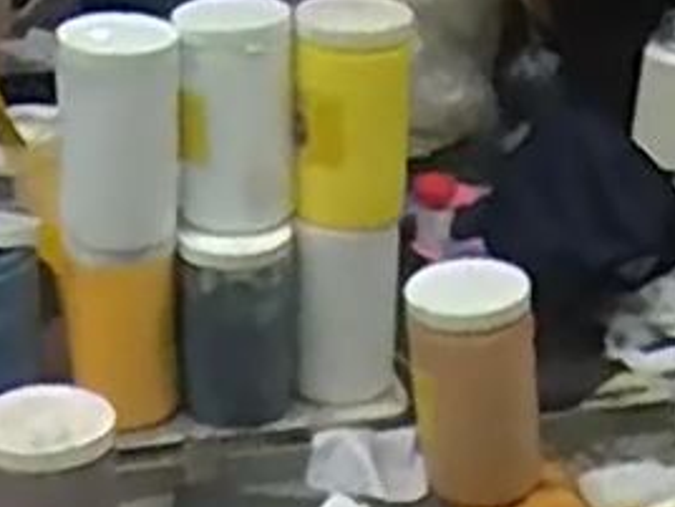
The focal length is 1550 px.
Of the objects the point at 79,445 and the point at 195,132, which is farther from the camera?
the point at 195,132

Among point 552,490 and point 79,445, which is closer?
point 79,445

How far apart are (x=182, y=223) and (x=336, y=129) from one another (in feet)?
0.50

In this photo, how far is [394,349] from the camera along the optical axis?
130.7cm

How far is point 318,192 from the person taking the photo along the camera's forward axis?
1250 millimetres

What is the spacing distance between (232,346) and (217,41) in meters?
0.26

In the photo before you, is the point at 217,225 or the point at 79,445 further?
the point at 217,225

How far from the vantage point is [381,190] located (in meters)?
1.26

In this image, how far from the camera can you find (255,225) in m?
1.26

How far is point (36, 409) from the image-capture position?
1038mm

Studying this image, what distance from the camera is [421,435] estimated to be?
124.2 cm

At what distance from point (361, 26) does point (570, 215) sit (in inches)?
8.98

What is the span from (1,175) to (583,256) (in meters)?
0.63

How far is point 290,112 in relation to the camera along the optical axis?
1.23 m

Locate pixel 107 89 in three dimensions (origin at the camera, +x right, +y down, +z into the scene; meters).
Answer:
(-0.173, -0.123, 1.158)

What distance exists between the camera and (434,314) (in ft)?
3.91

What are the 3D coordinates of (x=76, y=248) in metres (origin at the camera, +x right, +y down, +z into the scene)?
(-0.203, -0.004, 1.201)

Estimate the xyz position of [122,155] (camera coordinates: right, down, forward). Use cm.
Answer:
(-16.6, -7.5, 118.8)

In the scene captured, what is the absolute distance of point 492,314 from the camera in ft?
3.84

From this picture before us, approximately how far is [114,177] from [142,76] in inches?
3.20

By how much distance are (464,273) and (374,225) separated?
12.0 centimetres
